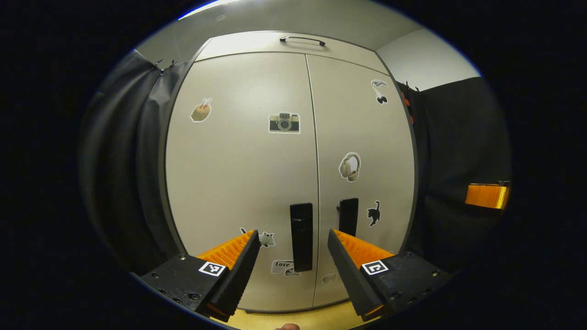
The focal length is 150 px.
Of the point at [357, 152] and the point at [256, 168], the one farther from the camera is the point at [357, 152].
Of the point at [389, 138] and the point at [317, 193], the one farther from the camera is the point at [389, 138].
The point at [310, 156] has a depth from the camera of 188 mm.
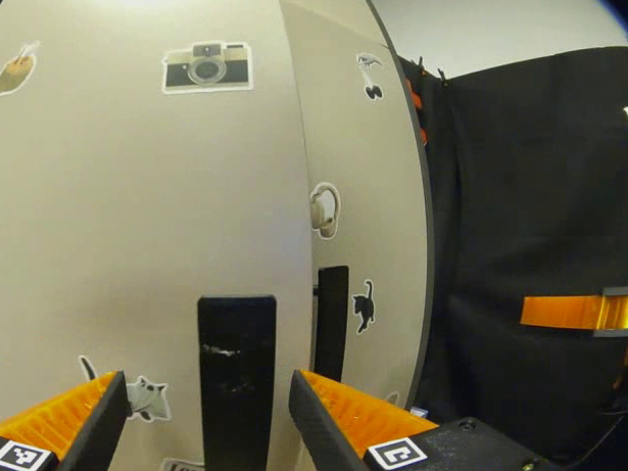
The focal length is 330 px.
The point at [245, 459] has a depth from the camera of 136 mm.
